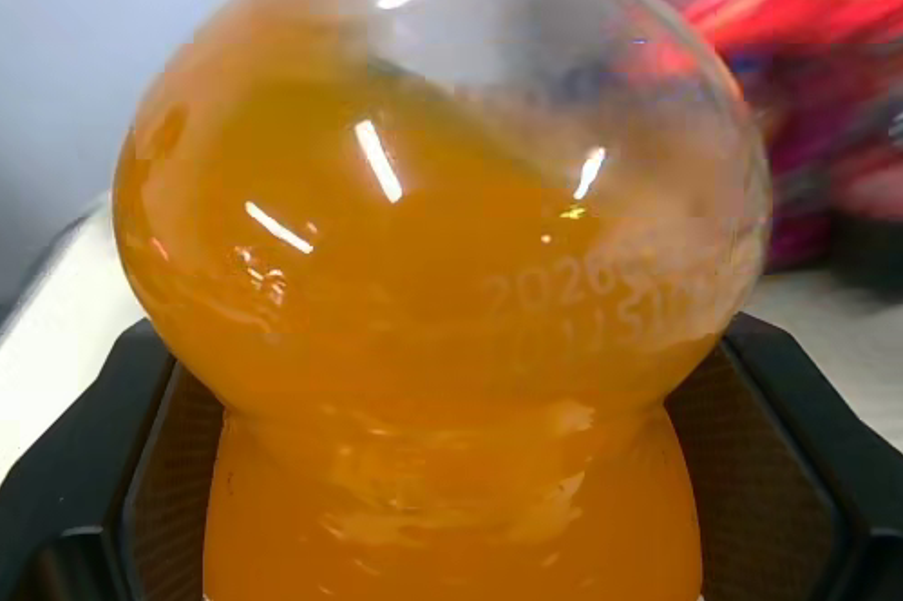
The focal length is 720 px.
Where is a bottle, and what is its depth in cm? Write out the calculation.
Position in the image: (413, 489)
Edge pixels: (120, 246), (764, 246)
Span in the image = 764 - 120 = 644 px
Actual span ≈ 6.0 cm
Distance = focal length * actual span / span in the image = 720 * 6.0 / 644 = 6.7 cm
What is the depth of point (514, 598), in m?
0.072
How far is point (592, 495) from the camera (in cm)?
7.2
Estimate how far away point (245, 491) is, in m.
0.076
